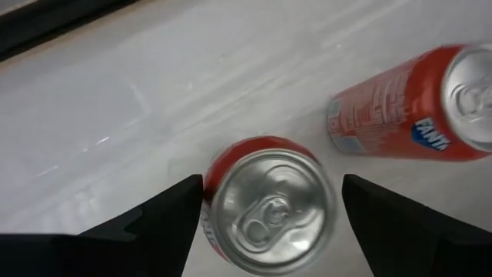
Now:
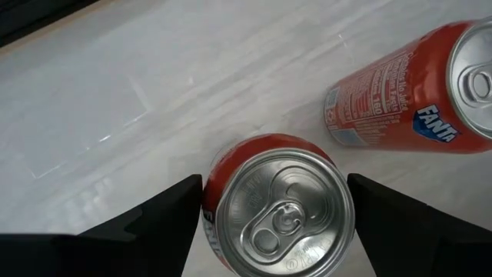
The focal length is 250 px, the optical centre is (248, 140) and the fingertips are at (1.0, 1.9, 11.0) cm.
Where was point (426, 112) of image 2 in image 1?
[422, 124]
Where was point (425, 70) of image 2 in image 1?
[422, 86]
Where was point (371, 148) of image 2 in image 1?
[372, 154]
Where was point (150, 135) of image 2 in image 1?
[149, 137]
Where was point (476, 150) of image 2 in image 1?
[467, 159]
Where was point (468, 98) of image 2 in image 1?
[460, 113]
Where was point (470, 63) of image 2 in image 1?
[461, 81]
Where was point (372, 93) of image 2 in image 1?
[374, 105]
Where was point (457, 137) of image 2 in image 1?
[449, 146]
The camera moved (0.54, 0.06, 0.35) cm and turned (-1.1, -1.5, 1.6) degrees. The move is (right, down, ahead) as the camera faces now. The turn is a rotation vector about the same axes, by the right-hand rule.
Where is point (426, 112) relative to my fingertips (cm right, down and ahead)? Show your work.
Match in image 1: (422, 124)
Lens distortion: small
Without the rotation = (422, 124) rotated by (1.1, 1.5, -1.6) degrees = (432, 114)
Disparity in x = 432 - 426 = 6 px, too small to triangulate
Estimated depth ≈ 11.0 cm
Right of the camera = (x - centre x) · depth / focal length = (426 - 248) · 11.0 / 250 = 7.8 cm
Down from the camera = (y - centre y) · depth / focal length = (112 - 140) · 11.0 / 250 = -1.2 cm
Offset = (right, down, depth) - fingertips = (7.8, -1.2, 11.0) - (1.0, 1.9, 11.0) = (6.8, -3.1, 0.0) cm
Is that point where the fingertips would close? no
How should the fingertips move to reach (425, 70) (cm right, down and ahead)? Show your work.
Match in image 1: (422, 86)
Lens distortion: small
Without the rotation = (422, 86) rotated by (1.1, 1.5, -1.6) degrees = (431, 75)
Disparity in x = 431 - 425 = 6 px, too small to triangulate
Estimated depth ≈ 10.8 cm
Right of the camera ≈ 7.8 cm
Down from the camera ≈ -3.1 cm
Offset = (right, down, depth) - fingertips = (7.8, -3.1, 10.8) - (1.0, 1.9, 11.0) = (6.8, -5.0, -0.2) cm
Is that point where the fingertips would close? no
